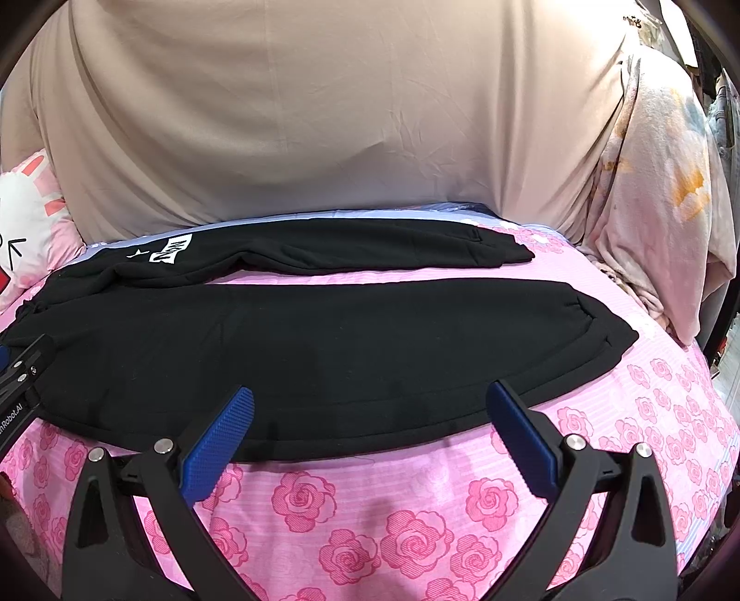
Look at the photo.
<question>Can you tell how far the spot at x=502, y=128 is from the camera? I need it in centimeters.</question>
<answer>40.5 centimeters</answer>
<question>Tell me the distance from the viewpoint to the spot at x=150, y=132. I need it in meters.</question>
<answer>0.295 meters</answer>
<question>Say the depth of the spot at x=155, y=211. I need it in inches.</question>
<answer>16.2 inches</answer>
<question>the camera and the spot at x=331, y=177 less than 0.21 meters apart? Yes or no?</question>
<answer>no</answer>
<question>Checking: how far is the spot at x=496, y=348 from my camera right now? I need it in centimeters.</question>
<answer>18.7 centimeters</answer>
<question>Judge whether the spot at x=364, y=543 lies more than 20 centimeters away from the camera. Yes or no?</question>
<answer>no</answer>
